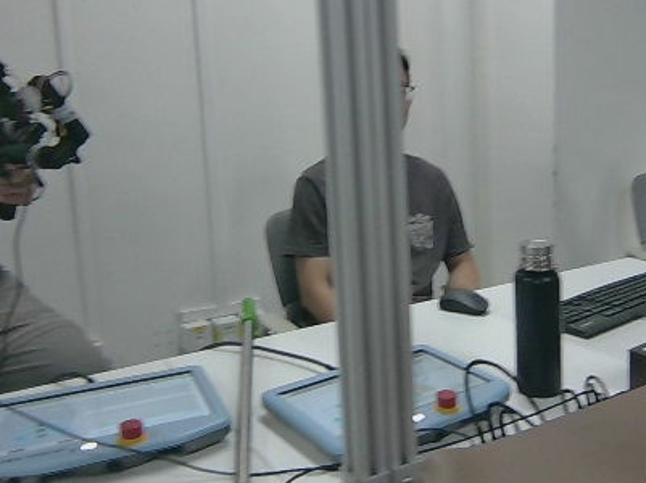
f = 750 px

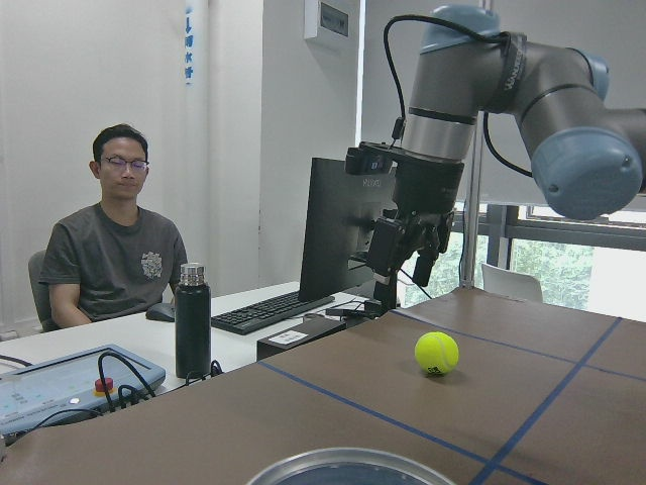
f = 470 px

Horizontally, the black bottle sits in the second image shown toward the left.
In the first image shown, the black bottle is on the right.
